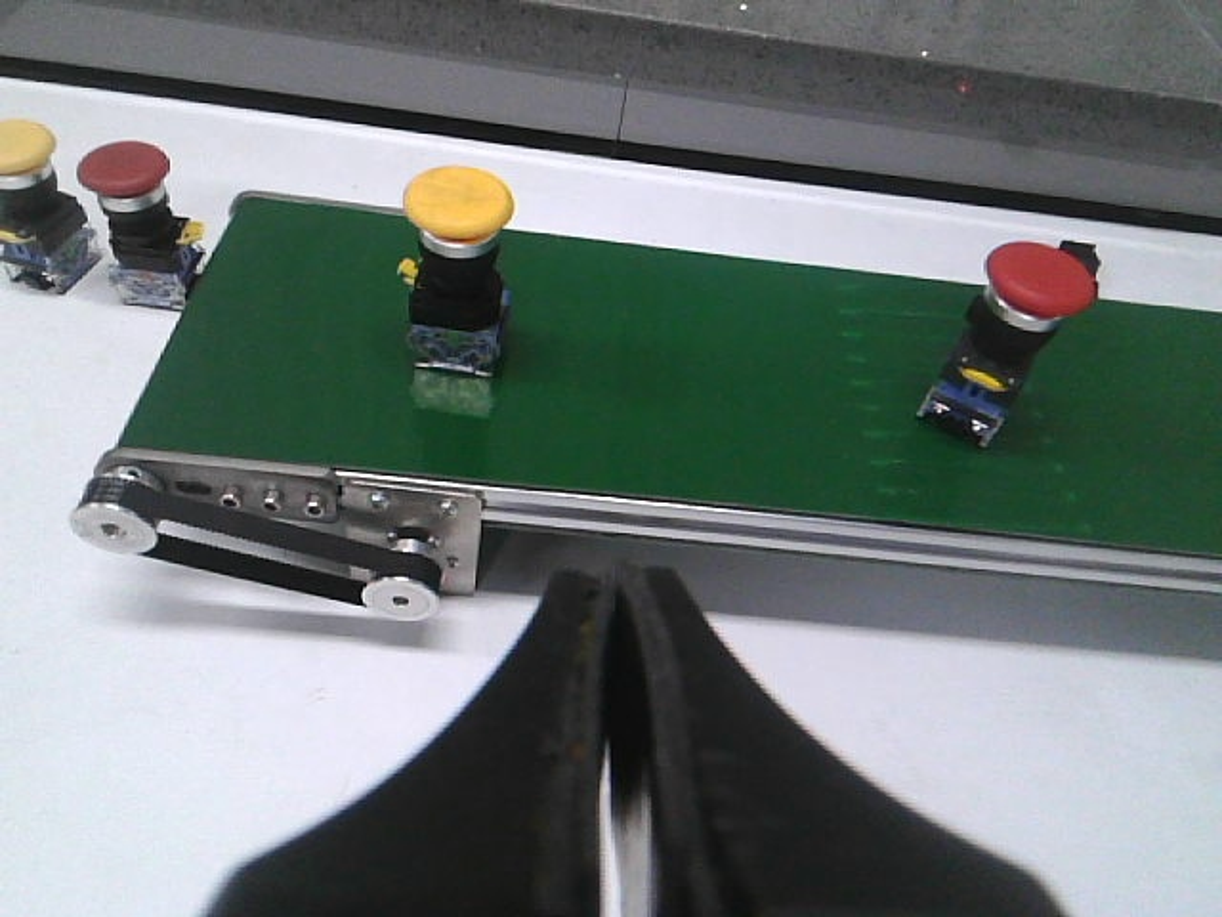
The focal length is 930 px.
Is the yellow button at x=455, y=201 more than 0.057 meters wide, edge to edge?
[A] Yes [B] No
[B] No
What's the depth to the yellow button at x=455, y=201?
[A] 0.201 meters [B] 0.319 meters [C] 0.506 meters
[B] 0.319 meters
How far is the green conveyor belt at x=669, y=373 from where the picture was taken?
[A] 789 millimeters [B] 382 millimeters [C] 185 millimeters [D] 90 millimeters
[B] 382 millimeters
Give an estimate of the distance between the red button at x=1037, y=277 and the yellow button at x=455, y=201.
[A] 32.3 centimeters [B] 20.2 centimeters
[B] 20.2 centimeters
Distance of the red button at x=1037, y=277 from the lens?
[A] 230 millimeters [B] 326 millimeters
[B] 326 millimeters
